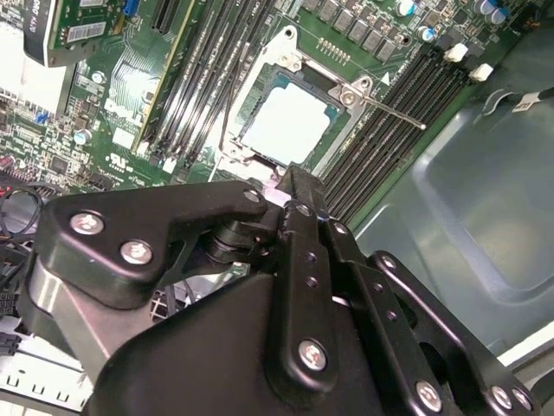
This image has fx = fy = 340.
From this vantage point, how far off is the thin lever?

22.2cm

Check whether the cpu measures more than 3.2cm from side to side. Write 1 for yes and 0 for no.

1

